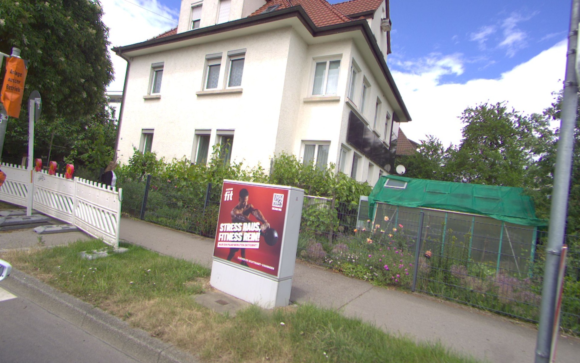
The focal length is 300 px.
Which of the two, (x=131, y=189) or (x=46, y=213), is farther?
(x=131, y=189)

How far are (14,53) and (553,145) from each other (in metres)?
11.5

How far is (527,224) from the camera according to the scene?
7.04 meters

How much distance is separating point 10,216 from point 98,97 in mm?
4162

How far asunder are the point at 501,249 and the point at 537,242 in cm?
75

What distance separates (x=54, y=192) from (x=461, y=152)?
2082cm

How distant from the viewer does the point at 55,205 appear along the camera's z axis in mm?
6683

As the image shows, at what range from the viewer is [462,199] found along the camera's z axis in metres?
8.28

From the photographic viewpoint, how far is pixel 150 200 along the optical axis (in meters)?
9.89

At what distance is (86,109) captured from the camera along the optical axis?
30.4 ft

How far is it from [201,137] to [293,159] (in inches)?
169

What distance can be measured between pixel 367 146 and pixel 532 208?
271 inches

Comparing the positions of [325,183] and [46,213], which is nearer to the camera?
[46,213]

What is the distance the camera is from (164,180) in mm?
12499

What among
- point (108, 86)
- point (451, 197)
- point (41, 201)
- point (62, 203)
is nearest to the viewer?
point (62, 203)

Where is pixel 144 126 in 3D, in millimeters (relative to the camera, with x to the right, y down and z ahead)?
(-7104, -2910, 14413)

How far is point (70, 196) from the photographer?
6291mm

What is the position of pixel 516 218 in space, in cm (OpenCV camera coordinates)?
(539, 67, 714)

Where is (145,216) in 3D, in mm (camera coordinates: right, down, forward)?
(-4372, 769, 8954)

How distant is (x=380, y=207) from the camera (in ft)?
29.8

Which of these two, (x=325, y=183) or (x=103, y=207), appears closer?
(x=103, y=207)

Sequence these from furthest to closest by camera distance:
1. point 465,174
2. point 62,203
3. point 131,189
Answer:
point 465,174 → point 131,189 → point 62,203

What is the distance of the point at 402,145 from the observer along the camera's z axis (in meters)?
29.9
